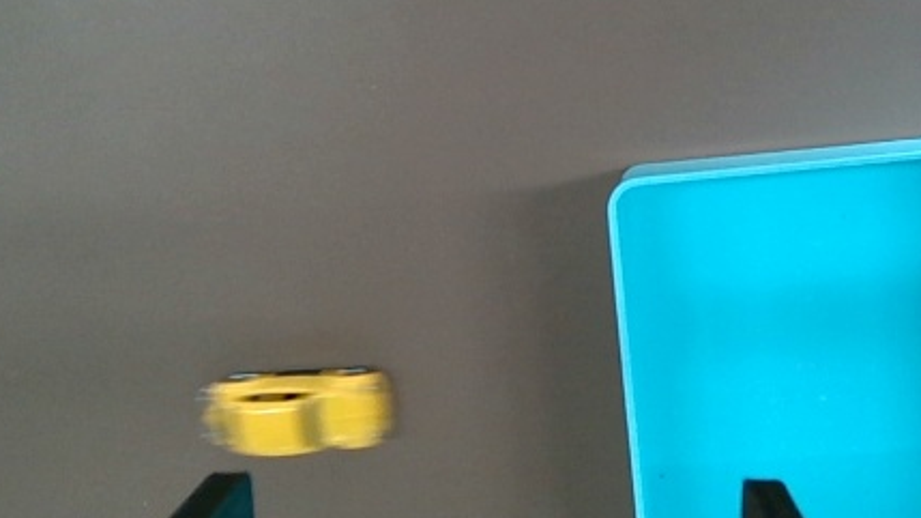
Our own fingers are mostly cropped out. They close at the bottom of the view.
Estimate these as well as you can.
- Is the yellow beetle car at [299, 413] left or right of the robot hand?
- left
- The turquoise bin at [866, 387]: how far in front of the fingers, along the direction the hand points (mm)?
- 329 mm
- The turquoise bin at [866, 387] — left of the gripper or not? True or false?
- false
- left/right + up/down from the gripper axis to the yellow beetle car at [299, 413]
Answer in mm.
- left 142 mm and down 110 mm
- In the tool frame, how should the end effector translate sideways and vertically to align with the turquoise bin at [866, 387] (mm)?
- right 201 mm and down 97 mm
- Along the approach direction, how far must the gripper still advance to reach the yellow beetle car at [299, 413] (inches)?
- 12.8 in
